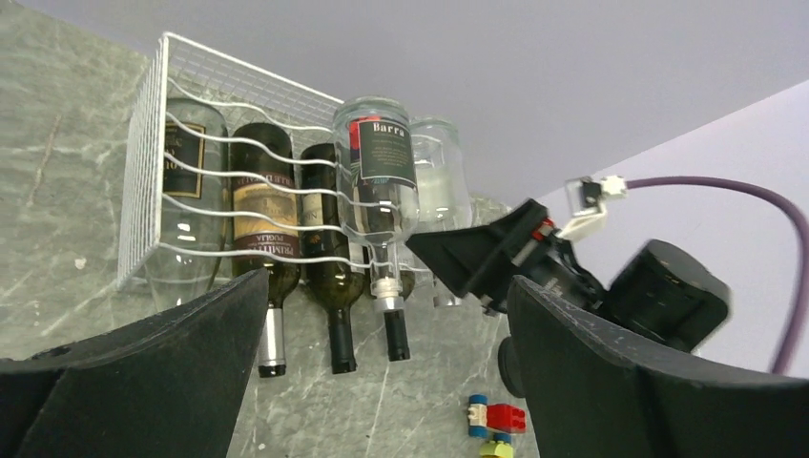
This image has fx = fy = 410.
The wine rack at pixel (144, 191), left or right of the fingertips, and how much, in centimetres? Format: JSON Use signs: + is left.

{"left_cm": 21.1}

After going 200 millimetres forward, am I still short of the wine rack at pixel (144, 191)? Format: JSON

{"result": false}

